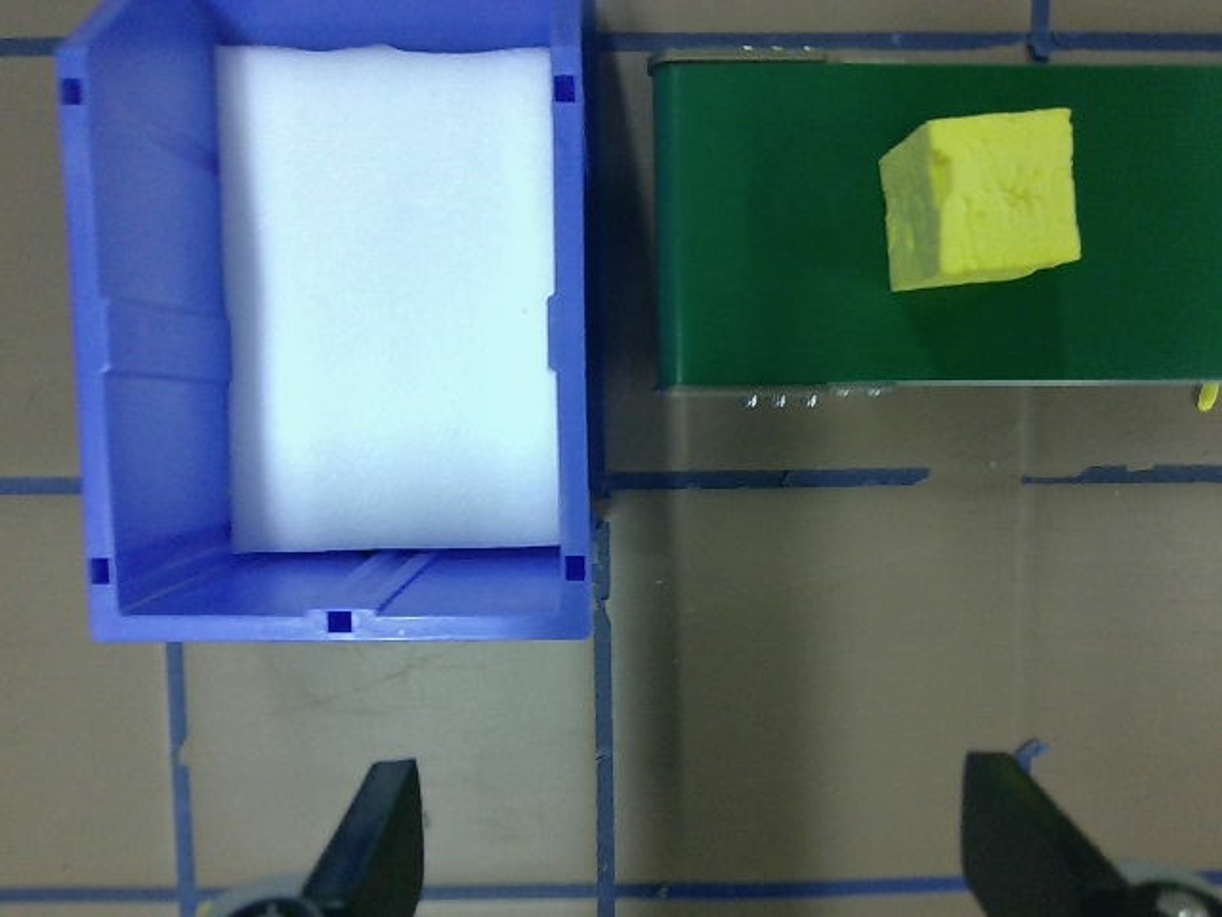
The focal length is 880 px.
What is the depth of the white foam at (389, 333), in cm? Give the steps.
Real size ≈ 23.7 cm
Opposite edges: (384, 50), (393, 546)
Size in pixels = √((393 − 384)² + (546 − 50)²) = 496 px
Depth = focal length × real size / size in pixels = 880 × 23.7 / 496 = 42.0 cm
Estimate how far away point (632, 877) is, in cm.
48.4
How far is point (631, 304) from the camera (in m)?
0.465
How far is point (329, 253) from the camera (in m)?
0.429
